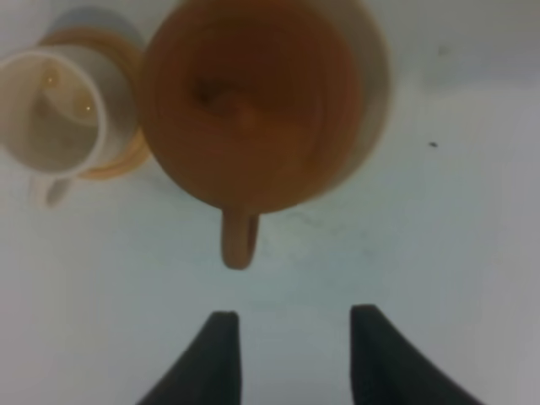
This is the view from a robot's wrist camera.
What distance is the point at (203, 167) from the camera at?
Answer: 7.8 inches
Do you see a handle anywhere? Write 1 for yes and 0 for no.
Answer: 1
